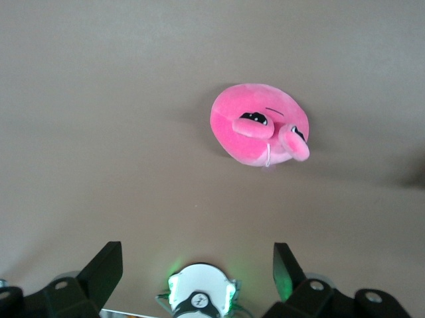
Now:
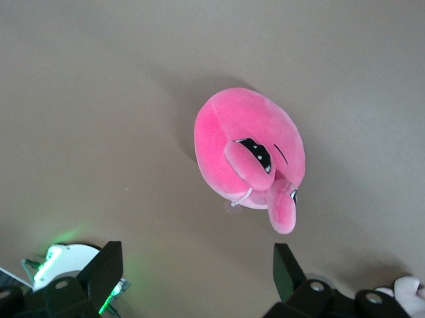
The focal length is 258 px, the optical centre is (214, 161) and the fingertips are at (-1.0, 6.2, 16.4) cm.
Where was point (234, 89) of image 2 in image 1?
[223, 91]
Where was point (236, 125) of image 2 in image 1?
[234, 111]
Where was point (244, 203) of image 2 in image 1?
[272, 159]
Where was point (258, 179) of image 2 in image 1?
[260, 131]
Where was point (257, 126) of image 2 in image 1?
[248, 103]
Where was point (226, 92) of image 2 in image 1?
[219, 96]
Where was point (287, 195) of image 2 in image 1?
[289, 132]
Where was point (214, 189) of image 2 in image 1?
[248, 163]
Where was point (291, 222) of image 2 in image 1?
[302, 147]
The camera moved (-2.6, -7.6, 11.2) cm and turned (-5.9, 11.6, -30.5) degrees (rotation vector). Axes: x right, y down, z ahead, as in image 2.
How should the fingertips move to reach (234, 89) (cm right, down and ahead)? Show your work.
Same point in image 1: (223, 91)
Lens distortion: small
Without the rotation = (223, 91) rotated by (5.9, -11.6, 30.5) degrees = (215, 64)
Shift in y = 64 − 89 = -25 px
Pixels from centre = 64 − 161 = -97 px
Depth = (focal length × move down − pixels from centre × move ahead) / shift = (258 × (-7.6) − (-97) × 11.2) / (-25) = (-1960.8 − (-1086.4)) / (-25) = -874.4 / (-25) = 35.0 cm
Right of the camera ≈ 2.7 cm
Down from the camera ≈ -10.0 cm
Offset = (right, down, depth) − fingertips = (2.7, -10.0, 35.0) − (-1.0, 6.2, 16.4) = (3.7, -16.2, 18.6) cm
Would the fingertips close on that exact spot? no
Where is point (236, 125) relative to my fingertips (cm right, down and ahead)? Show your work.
Same point in image 1: (234, 111)
Lens distortion: small
Without the rotation = (234, 111) rotated by (5.9, -11.6, 30.5) degrees = (214, 88)
Shift in y = 88 − 125 = -37 px
Pixels from centre = 88 − 161 = -73 px
Depth = (focal length × move down − pixels from centre × move ahead) / shift = (258 × (-7.6) − (-73) × 11.2) / (-37) = (-1960.8 − (-817.6)) / (-37) = -1143.2 / (-37) = 30.9 cm
Right of the camera = (x − centre x) × depth / focal length = (236 − 214) × 30.9 / 258 = 2.6 cm
Down from the camera = (y − centre y) × depth / focal length = (125 − 161) × 30.9 / 258 = -4.3 cm
Offset = (right, down, depth) − fingertips = (2.6, -4.3, 30.9) − (-1.0, 6.2, 16.4) = (3.6, -10.5, 14.5) cm
Would the fingertips close on that exact spot? no
